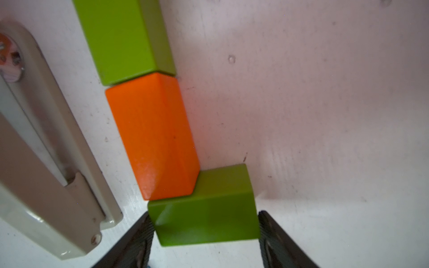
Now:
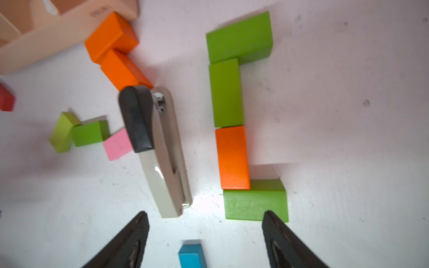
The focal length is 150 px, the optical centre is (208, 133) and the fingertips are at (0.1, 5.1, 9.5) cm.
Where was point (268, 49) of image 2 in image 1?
out of view
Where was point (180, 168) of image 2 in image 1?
[84, 170]
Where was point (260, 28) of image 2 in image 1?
out of view
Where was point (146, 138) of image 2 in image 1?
out of view
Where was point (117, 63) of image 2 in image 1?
out of view
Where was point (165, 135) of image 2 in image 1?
[38, 117]
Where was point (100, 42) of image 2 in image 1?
out of view
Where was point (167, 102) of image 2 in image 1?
[24, 53]
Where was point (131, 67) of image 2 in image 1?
out of view
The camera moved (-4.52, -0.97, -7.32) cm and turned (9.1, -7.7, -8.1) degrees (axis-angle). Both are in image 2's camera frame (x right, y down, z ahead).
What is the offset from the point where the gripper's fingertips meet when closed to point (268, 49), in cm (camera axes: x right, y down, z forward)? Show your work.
In image 1: out of view, so can't triangulate
Depth: about 14.3 cm
Right of the camera: about 5.7 cm
Down from the camera: about -7.5 cm
From the fingertips = (right, down, depth) - fingertips = (5.7, -7.5, 14.3) - (0.1, 5.1, 9.5) = (5.6, -12.6, 4.8) cm
Would the fingertips close on that exact spot? no
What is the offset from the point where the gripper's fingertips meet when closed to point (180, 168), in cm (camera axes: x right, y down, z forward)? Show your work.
In image 1: (84, 170)
Lens distortion: small
Corrected for the turn = (84, 170) rotated by (-9.1, 7.7, 8.1) degrees = (105, 176)
Disparity in x = 105 - 180 = -75 px
Pixels from centre = 105 - 208 = -103 px
Depth = (focal length * move right - pixels from centre * move ahead) / disparity = (150 * (-4.52) - (-103) * (-7.32)) / (-75) = (-678 - 753.96) / (-75) = -1431.96 / (-75) = 19.1 cm
Right of the camera: about -3.5 cm
Down from the camera: about 4.1 cm
From the fingertips = (right, down, depth) - fingertips = (-3.5, 4.1, 19.1) - (0.1, 5.1, 9.5) = (-3.6, -1.0, 9.6) cm
Would the fingertips close on that exact spot? no
